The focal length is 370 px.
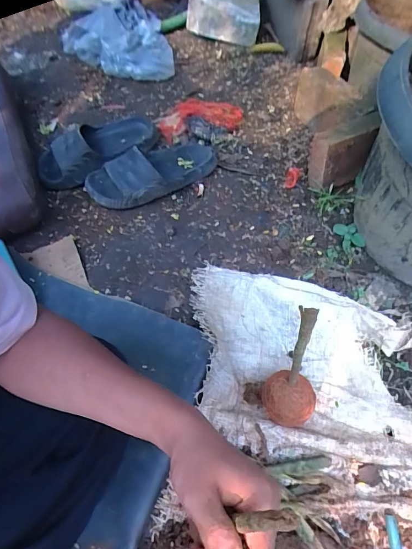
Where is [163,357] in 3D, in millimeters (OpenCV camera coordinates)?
(-63, 123, 539)

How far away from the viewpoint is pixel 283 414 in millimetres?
483

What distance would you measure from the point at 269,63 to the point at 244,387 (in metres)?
0.866

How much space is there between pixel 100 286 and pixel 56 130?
1.531ft

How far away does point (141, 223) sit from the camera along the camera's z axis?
2.371 feet

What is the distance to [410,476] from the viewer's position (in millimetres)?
492

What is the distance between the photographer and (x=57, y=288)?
2.095 feet

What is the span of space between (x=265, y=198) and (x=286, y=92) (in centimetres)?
37.0

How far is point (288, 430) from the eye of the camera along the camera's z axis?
511mm

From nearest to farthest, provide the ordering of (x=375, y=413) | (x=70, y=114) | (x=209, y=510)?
(x=209, y=510) → (x=375, y=413) → (x=70, y=114)

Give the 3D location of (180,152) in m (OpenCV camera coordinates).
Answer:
(-0.054, -0.258, 0.791)

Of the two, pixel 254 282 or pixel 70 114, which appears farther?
pixel 70 114

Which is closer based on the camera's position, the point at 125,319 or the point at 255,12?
the point at 125,319

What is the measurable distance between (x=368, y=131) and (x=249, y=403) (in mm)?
514

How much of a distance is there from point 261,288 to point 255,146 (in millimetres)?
368

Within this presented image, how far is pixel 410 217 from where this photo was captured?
0.519m

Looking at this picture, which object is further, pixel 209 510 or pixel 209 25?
pixel 209 25

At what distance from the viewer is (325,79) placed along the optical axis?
79.8 cm

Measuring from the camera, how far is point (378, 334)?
0.563m

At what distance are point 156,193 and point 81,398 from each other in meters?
0.464

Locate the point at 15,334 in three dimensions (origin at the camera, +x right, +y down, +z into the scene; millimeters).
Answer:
(-190, 60, 364)

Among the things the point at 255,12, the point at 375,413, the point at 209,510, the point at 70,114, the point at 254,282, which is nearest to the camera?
the point at 209,510

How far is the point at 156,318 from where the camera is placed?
57.2 cm
